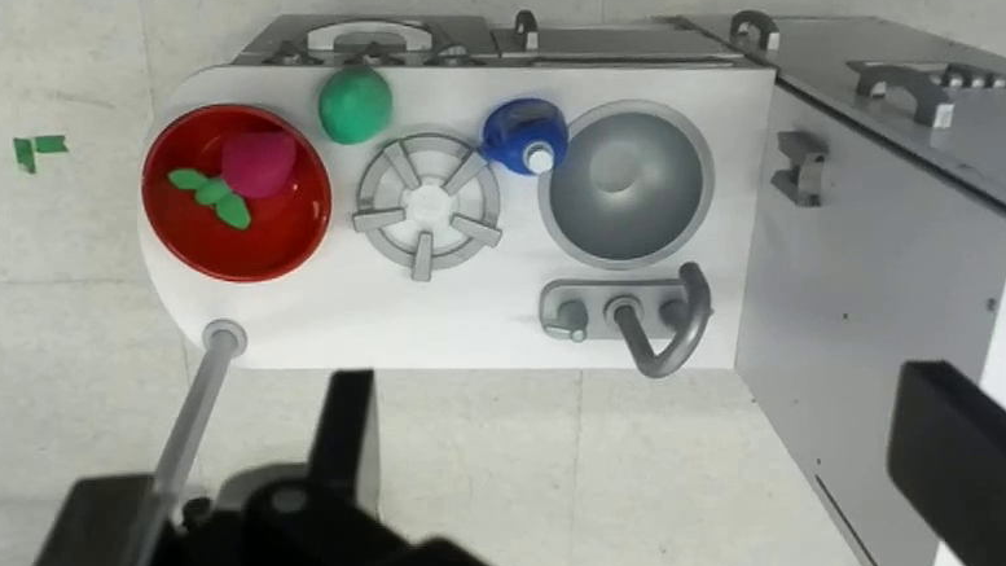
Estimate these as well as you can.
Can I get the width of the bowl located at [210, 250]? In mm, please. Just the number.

158

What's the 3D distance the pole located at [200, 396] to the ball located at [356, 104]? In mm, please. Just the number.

290

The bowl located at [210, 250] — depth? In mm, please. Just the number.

838

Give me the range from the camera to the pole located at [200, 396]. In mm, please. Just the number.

837

